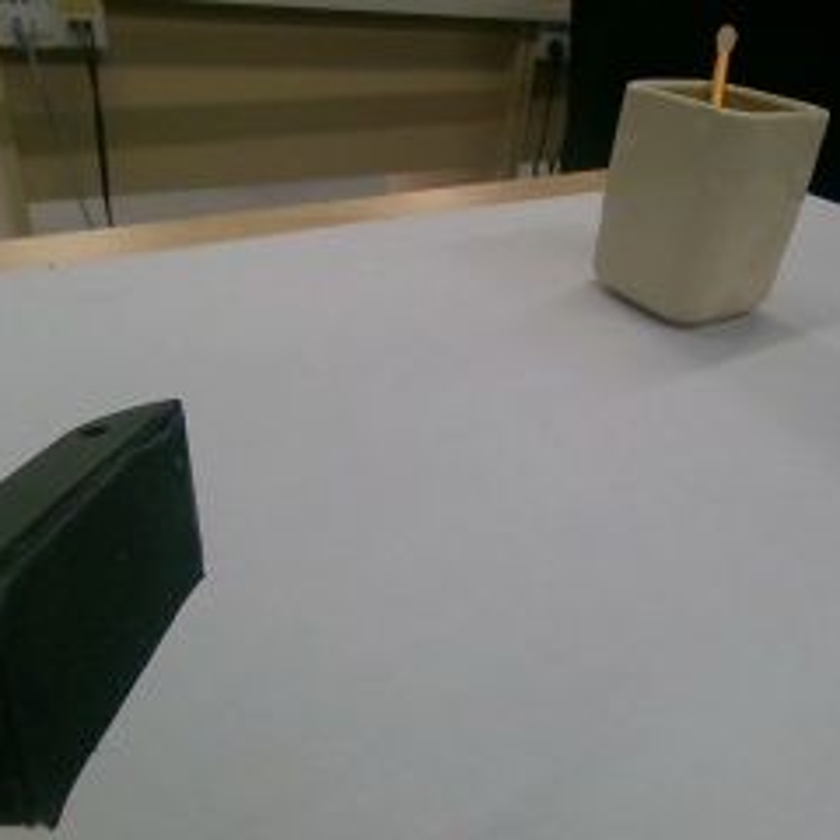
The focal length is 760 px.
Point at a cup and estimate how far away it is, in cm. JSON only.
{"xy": [712, 166], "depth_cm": 35.3}
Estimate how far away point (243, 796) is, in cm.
16.7
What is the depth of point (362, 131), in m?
1.782
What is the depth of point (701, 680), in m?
0.208
